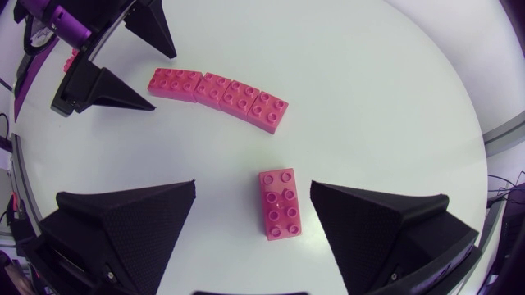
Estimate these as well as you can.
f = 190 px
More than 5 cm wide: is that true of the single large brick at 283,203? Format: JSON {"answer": false}
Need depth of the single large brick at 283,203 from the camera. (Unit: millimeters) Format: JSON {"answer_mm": 153}
